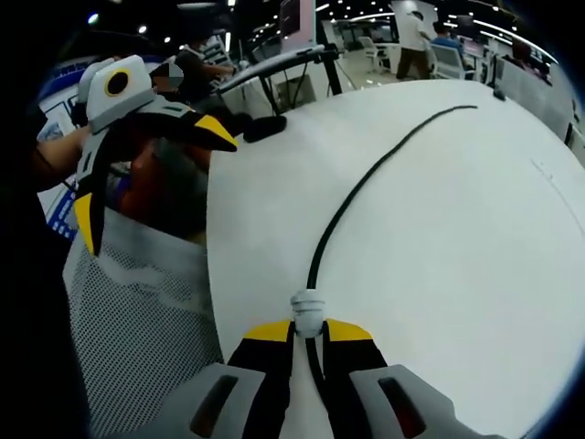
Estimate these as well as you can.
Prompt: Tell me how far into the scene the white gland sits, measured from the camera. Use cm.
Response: 11.5 cm

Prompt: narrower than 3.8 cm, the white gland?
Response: yes

